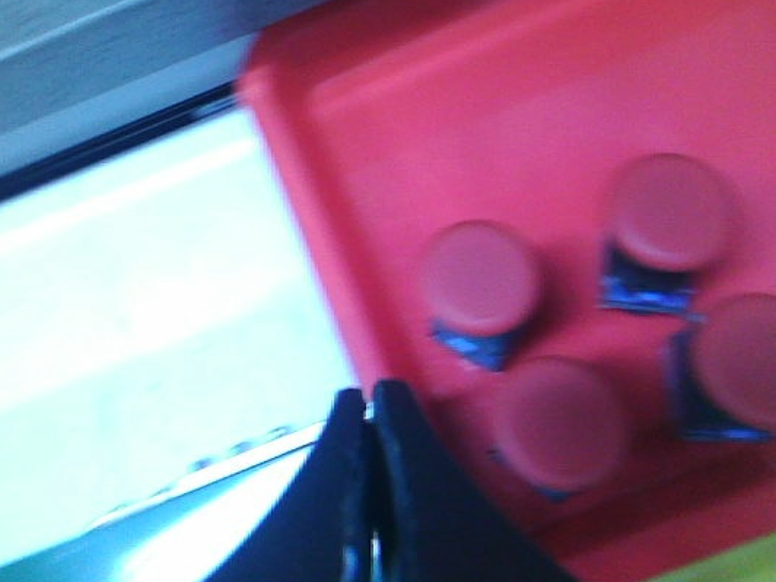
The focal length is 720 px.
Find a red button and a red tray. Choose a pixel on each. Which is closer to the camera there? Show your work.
Red button: pixel (765, 356), depth ≈ 20.1 cm
Red tray: pixel (489, 83), depth ≈ 32.9 cm
Depths: 20.1 < 32.9
Closer to the camera: red button
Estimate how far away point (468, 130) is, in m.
0.324
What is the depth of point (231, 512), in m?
0.221
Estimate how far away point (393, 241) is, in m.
0.314
